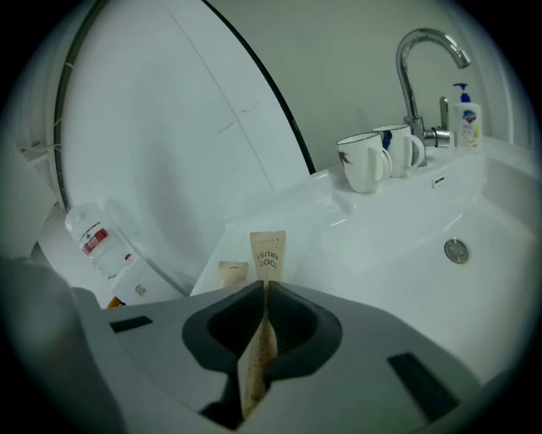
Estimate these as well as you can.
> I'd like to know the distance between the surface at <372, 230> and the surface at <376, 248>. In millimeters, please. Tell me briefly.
~33 millimeters
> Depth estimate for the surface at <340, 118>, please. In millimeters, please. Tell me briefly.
310 millimeters or so.
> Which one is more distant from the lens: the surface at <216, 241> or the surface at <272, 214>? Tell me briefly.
It would be the surface at <216, 241>.
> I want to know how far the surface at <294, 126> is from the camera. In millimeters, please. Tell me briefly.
Roughly 353 millimeters.
